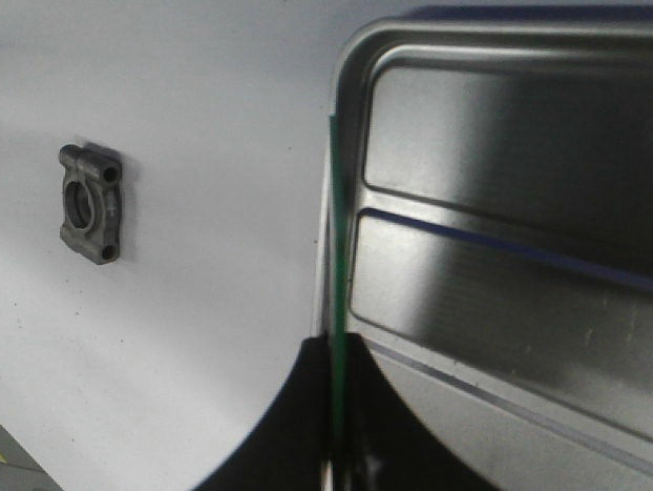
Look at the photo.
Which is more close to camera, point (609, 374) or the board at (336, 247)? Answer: Point (609, 374).
